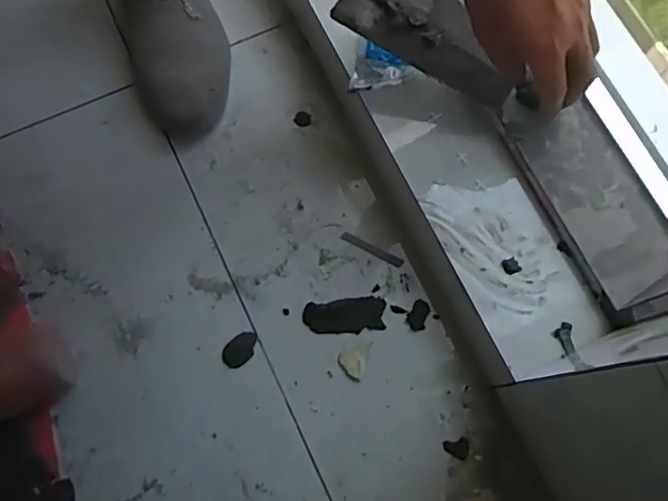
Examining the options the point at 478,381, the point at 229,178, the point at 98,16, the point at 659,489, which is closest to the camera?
the point at 659,489

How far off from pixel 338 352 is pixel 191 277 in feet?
0.569

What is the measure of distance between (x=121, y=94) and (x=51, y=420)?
0.363m

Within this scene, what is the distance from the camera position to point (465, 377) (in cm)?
58.4

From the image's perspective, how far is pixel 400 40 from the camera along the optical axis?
20.62 inches

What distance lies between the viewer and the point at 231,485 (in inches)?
22.27

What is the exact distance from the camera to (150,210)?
0.655 m

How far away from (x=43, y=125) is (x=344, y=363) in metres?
0.439

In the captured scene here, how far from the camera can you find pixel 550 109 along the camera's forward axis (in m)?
0.491

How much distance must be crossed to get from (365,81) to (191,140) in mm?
213

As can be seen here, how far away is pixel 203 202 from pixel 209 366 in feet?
0.583

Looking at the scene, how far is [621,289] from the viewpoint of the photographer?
49.1 centimetres

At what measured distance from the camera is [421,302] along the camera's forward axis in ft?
1.993

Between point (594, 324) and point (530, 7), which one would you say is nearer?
point (530, 7)

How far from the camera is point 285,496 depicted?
1.845ft

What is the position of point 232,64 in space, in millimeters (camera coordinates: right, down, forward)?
(-117, -216, 686)

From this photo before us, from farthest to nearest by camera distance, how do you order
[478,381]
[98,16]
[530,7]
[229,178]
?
[98,16] → [229,178] → [478,381] → [530,7]

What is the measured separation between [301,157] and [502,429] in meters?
0.357

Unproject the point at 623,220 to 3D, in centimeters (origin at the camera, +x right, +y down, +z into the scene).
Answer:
(25.9, -2.7, 50.8)

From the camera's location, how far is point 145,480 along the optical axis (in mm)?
571

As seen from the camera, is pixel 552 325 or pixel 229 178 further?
pixel 229 178

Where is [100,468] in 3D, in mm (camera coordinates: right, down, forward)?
(-223, 209, 576)
